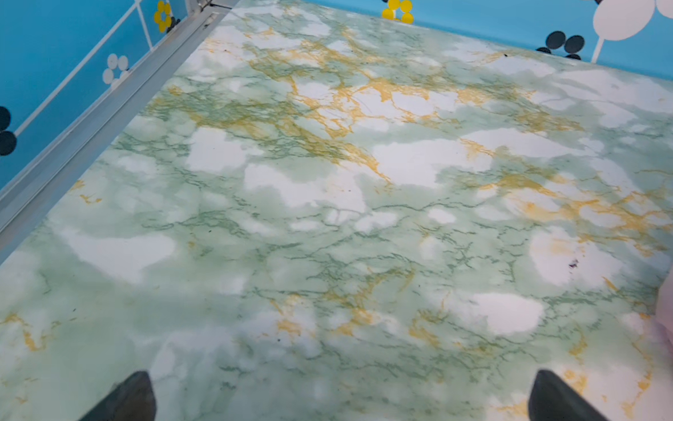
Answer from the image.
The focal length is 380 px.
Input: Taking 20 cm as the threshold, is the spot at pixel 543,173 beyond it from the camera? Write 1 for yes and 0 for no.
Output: 1
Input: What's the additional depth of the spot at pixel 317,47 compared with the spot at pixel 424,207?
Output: 10.3 cm behind.
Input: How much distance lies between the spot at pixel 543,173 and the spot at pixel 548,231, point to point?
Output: They're about 5.4 cm apart.
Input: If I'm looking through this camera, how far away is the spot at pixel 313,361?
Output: I'd say 19.7 cm.
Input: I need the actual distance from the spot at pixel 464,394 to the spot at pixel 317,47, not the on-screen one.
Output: approx 30.2 cm
